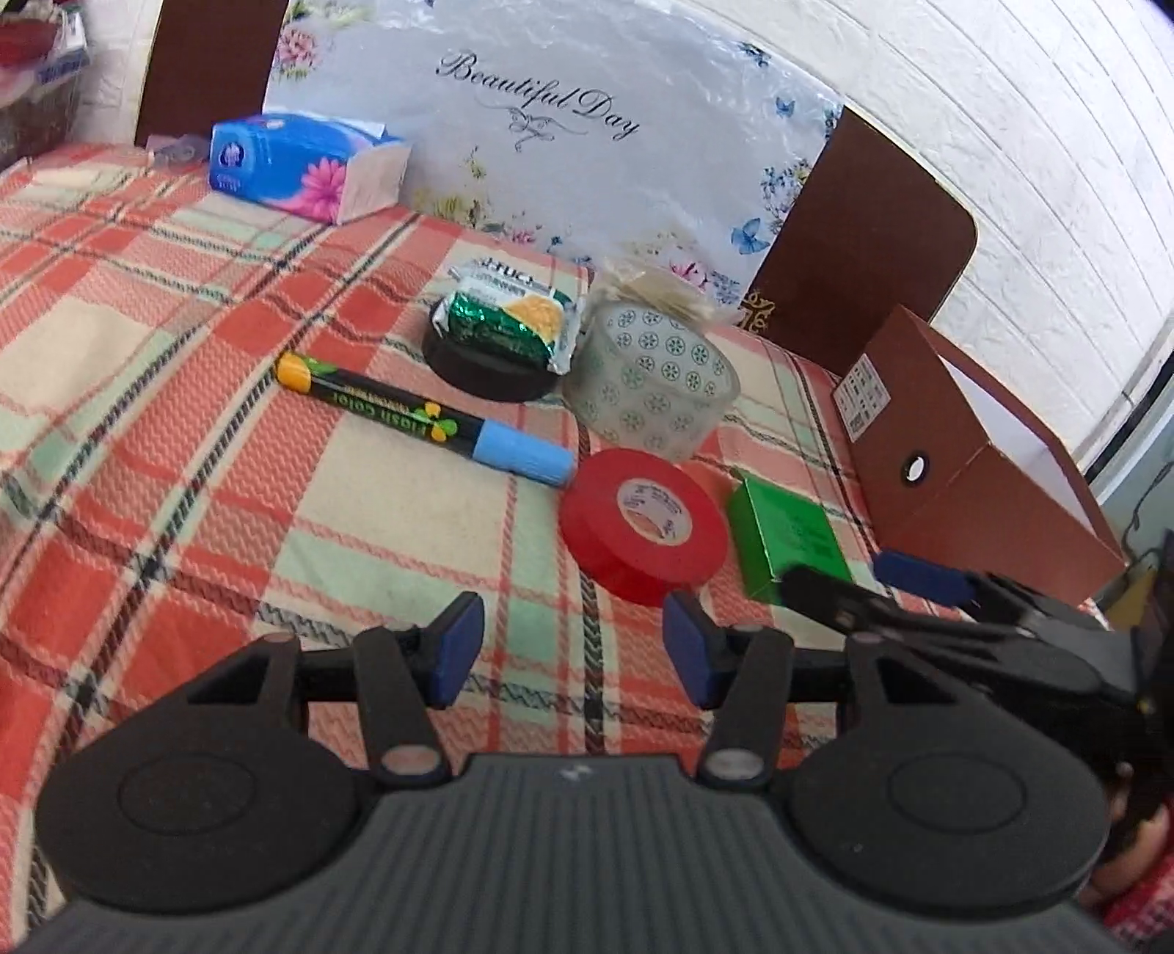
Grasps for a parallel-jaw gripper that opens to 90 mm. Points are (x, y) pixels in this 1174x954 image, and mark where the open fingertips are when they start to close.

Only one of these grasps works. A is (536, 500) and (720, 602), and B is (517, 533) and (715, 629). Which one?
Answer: A

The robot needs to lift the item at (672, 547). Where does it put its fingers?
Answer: [[515, 505], [554, 438]]

